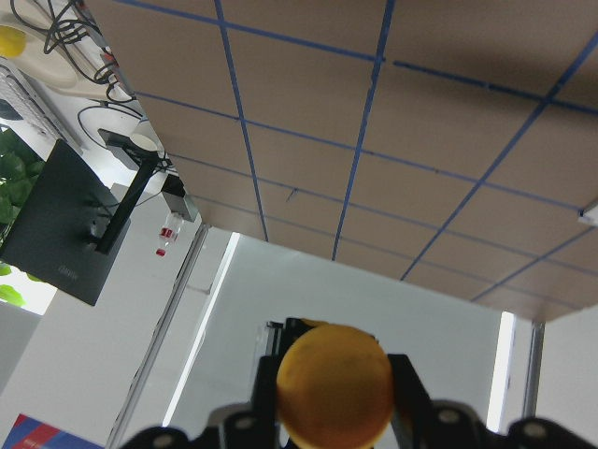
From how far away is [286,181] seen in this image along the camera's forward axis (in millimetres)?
1058

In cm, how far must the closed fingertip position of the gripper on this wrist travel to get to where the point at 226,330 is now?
246.9

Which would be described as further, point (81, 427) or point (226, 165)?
point (81, 427)

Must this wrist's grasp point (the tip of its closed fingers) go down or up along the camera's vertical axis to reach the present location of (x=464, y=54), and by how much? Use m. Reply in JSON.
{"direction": "up", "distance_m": 0.281}

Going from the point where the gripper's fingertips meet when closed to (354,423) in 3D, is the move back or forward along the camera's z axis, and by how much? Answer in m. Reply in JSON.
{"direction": "back", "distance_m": 0.026}

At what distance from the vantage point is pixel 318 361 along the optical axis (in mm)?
140

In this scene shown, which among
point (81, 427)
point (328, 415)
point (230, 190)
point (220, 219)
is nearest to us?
point (328, 415)

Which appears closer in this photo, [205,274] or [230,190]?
[230,190]

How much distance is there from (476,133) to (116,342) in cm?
236.1

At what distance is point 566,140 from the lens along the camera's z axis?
2.162ft

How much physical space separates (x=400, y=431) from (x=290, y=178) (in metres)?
0.92

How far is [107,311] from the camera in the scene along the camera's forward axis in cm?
253.3

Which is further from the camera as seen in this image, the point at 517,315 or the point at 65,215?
the point at 517,315

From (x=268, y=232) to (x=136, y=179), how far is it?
436mm

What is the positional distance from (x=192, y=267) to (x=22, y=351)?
1.65 metres

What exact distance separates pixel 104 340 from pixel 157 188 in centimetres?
144.8

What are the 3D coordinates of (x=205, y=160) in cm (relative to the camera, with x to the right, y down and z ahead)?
(-23.7, -15.9, 107.7)

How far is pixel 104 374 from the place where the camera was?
94.87 inches

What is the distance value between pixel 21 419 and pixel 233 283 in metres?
1.33

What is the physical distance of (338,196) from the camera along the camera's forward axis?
1051mm

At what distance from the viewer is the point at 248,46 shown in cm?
67.2

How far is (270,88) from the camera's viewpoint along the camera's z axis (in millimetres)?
750

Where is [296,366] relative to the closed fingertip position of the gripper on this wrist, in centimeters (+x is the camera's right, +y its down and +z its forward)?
(-1.3, -1.2, -2.0)

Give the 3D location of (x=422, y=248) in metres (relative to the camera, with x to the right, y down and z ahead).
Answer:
(0.333, 0.065, 1.187)

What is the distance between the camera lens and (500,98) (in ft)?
2.04

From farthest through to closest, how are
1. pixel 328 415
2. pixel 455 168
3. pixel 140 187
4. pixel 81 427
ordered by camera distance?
pixel 81 427
pixel 140 187
pixel 455 168
pixel 328 415

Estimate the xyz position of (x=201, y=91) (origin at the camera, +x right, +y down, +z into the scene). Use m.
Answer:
(-0.187, -0.250, 0.817)
